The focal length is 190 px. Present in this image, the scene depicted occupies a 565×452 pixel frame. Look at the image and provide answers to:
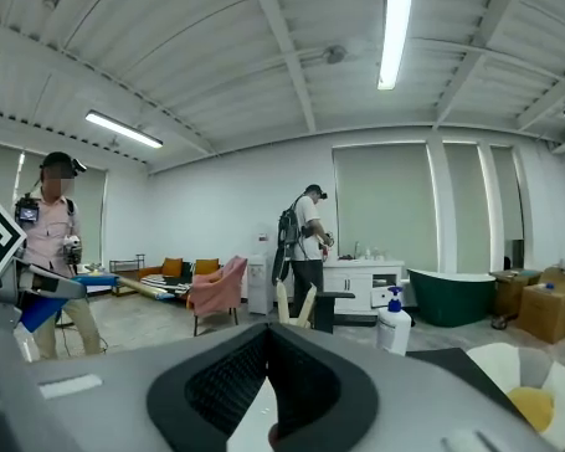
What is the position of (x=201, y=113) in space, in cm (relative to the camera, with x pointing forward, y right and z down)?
(224.9, -109.4, -157.2)

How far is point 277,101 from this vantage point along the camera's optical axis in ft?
7.124

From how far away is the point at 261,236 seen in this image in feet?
8.447

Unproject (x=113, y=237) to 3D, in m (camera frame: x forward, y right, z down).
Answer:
(2.905, -3.342, 0.214)

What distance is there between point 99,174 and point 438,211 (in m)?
5.964

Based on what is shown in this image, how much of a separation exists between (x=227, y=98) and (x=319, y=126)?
52.63 inches

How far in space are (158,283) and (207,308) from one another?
4.780ft

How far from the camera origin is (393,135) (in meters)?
2.530

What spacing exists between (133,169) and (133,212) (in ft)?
3.141

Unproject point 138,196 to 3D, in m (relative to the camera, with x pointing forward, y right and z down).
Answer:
(3.446, -3.149, -0.668)

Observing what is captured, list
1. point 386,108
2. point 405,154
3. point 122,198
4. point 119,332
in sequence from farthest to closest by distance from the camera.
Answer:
point 122,198
point 405,154
point 386,108
point 119,332

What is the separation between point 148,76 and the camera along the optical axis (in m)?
1.401

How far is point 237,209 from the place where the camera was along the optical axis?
3.065 meters

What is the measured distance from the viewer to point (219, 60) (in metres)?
1.436

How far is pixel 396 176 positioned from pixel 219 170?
2.946m

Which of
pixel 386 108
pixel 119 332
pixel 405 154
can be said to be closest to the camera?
pixel 119 332

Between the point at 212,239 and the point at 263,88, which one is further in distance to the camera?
the point at 212,239

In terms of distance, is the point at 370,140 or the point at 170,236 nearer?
the point at 370,140

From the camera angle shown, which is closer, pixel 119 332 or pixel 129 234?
pixel 119 332

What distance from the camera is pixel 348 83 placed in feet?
6.065

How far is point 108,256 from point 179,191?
1.954 m

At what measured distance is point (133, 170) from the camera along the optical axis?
10.792 feet

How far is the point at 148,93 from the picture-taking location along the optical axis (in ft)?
5.403
